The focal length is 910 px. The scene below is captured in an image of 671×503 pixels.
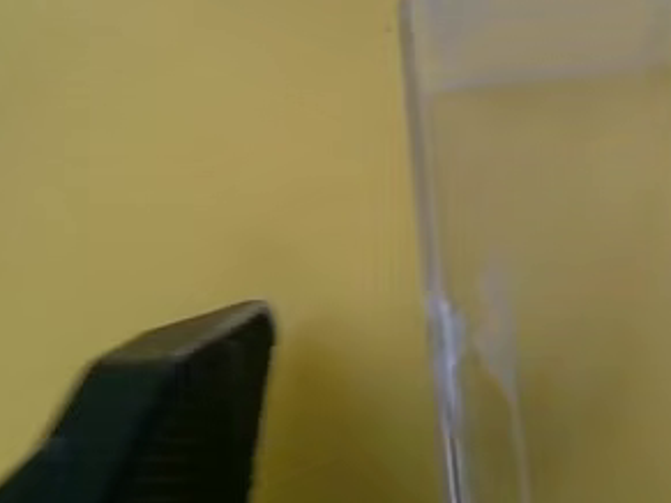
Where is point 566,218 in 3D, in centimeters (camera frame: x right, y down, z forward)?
(2.8, -0.4, 11.0)

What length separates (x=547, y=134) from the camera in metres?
0.117

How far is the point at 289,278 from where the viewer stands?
113 millimetres

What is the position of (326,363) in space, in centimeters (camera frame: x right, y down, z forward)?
(-0.1, 1.3, 10.7)

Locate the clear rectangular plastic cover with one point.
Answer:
(614,395)

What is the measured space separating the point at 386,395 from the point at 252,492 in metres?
0.020

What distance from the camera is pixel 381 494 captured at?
97 millimetres

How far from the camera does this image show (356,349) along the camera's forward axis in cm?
10.7

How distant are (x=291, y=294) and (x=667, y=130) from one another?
5.3cm

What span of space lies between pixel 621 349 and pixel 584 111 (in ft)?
0.112

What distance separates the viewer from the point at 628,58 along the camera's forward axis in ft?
0.391

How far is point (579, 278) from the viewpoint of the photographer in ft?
0.349

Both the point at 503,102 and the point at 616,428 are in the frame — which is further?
the point at 503,102

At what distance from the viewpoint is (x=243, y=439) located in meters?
0.090

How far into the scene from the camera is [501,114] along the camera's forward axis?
0.119 meters
